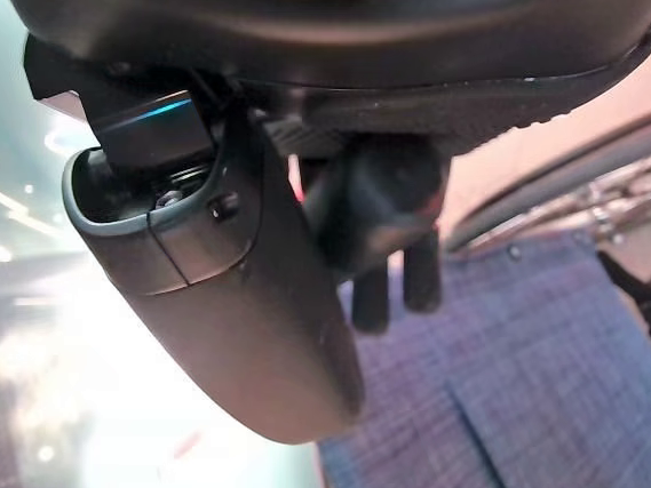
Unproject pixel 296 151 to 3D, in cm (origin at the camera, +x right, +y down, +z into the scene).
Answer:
(-0.7, -2.3, 8.7)

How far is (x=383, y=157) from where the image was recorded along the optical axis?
75 millimetres

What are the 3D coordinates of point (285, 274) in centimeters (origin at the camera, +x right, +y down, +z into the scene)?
(-0.8, 0.6, 6.5)

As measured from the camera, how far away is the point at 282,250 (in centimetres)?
6.3

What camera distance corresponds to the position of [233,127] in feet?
0.184

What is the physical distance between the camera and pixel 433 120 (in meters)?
0.057

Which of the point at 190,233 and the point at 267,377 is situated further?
the point at 267,377

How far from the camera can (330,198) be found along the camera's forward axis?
0.085 meters

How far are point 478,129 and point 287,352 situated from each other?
2.28 inches

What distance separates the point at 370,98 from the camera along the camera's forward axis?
0.051m

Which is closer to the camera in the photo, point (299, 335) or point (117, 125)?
point (117, 125)

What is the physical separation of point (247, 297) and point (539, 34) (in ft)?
0.188

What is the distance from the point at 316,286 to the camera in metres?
0.074

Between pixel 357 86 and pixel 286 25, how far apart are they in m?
0.012

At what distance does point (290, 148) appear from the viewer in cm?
8.5

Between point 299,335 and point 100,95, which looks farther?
point 299,335

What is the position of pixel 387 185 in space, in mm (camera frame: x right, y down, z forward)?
(13, -13, 75)

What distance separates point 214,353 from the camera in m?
0.071

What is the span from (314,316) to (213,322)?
2.1 centimetres

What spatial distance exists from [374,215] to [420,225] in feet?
0.036

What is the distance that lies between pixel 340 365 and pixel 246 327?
3.1 cm
